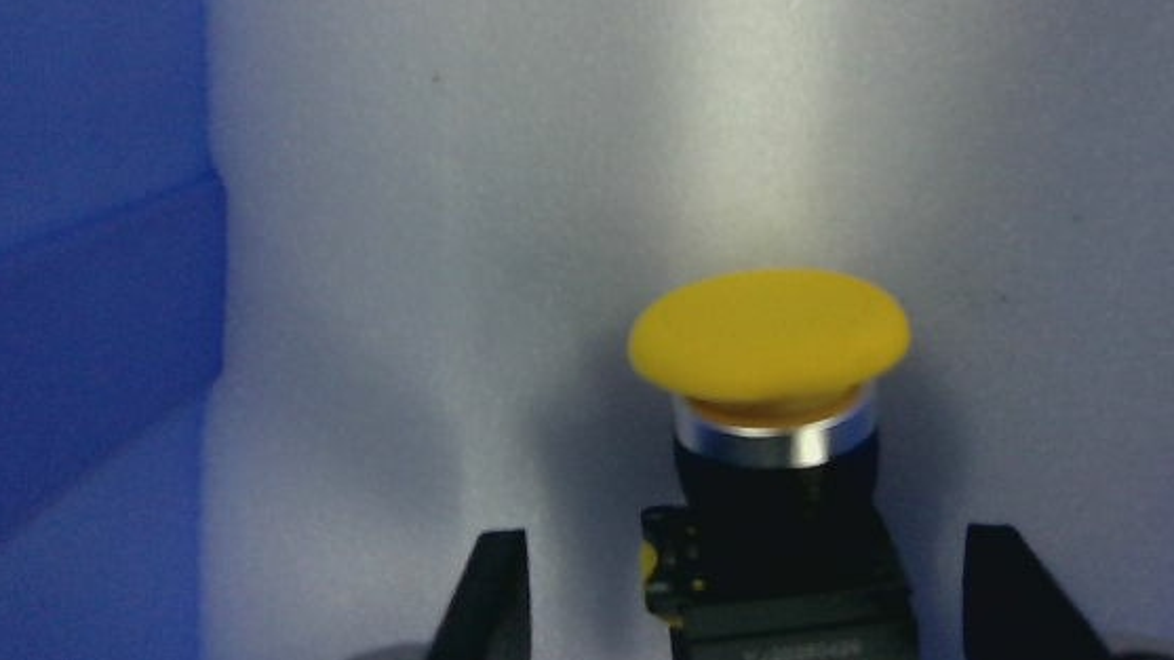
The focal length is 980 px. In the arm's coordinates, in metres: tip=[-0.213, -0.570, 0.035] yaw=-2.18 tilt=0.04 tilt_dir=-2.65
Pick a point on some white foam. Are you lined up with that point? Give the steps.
White foam: at (605, 9)
Spot straight below the gripper: (744, 572)
Offset right in the image ≈ -0.020 m
Offset up in the image ≈ 0.091 m
Image right, in the arm's axes = (cos(yaw), sin(yaw)) = (cos(-2.18), sin(-2.18)) = (-0.572, -0.820)
Image up, in the arm's axes = (-sin(yaw), cos(yaw)) = (0.820, -0.572)
Move = offset right × image right + offset up × image up = -0.020 × (-0.572, -0.820) + 0.091 × (0.820, -0.572) = (0.086, -0.036) m
New position = tip + move = (-0.213, -0.570) + (0.086, -0.036) = (-0.127, -0.606) m
Length of the move = √(0.086² + (-0.036)²) = 0.093 m
Lined up (within 0.02 m)? 0.093 ≥ 0.02, so no
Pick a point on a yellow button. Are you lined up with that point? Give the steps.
Yellow button: at (774, 344)
Spot straight below the gripper: (744, 572)
Offset right in the image ≈ 0.003 m
Offset up in the image ≈ 0.043 m
Image right, in the arm's axes = (cos(yaw), sin(yaw)) = (cos(-2.18), sin(-2.18)) = (-0.572, -0.820)
Image up, in the arm's axes = (-sin(yaw), cos(yaw)) = (0.820, -0.572)
Move = offset right × image right + offset up × image up = 0.003 × (-0.572, -0.820) + 0.043 × (0.820, -0.572) = (0.034, -0.027) m
New position = tip + move = (-0.213, -0.570) + (0.034, -0.027) = (-0.179, -0.597) m
Length of the move = √(0.034² + (-0.027)²) = 0.043 m
Lined up (within 0.02 m)? 0.043 ≥ 0.02, so no
